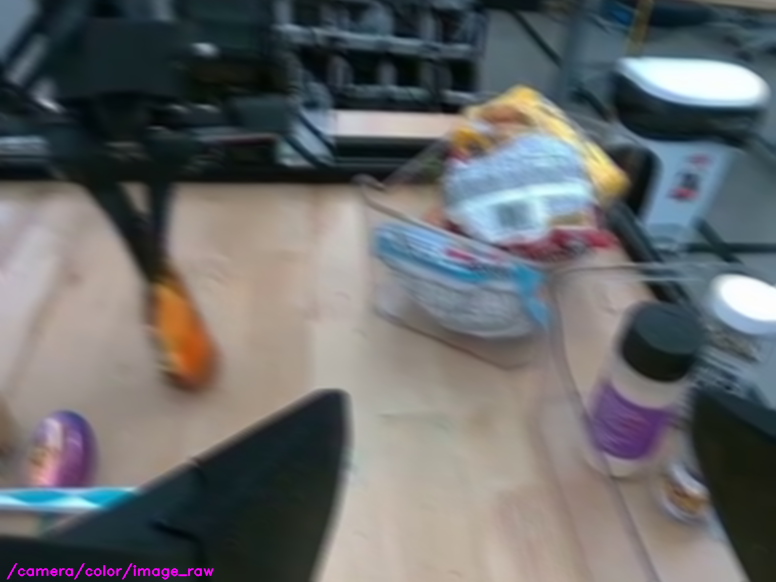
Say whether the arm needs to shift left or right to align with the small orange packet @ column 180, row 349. left
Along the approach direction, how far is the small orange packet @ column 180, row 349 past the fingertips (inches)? 9.6 inches
